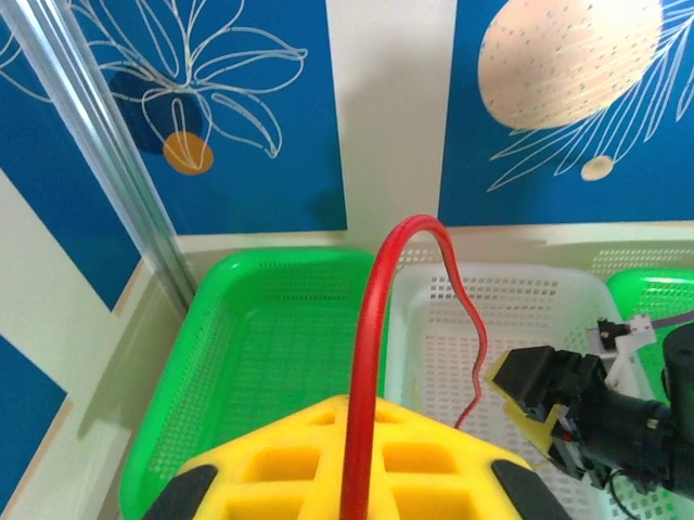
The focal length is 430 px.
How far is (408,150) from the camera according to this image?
0.51 metres

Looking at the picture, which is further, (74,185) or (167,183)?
(167,183)

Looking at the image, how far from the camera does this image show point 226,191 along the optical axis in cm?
56.5

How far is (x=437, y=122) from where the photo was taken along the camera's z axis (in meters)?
0.48

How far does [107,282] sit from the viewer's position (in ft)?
1.71

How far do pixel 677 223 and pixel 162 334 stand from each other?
29.57 inches

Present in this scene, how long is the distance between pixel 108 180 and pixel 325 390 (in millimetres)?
378

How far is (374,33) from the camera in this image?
0.42 m

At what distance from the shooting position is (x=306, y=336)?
62.6 cm

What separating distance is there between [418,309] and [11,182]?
47.0 cm

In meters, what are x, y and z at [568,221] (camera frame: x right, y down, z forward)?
(0.301, -0.052, 0.577)

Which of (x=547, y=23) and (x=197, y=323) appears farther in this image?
(x=197, y=323)

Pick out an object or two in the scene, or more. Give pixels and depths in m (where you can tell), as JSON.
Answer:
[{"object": "white basket", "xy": [542, 314], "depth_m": 0.583}, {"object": "red cable", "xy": [374, 294]}]

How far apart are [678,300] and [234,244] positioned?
2.013ft

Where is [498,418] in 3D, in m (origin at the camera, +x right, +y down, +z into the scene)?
(0.184, 0.195, 0.518)

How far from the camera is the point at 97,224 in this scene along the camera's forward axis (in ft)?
1.65

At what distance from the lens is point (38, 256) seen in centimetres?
41.6

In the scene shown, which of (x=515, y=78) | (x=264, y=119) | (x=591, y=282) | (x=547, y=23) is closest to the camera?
(x=547, y=23)
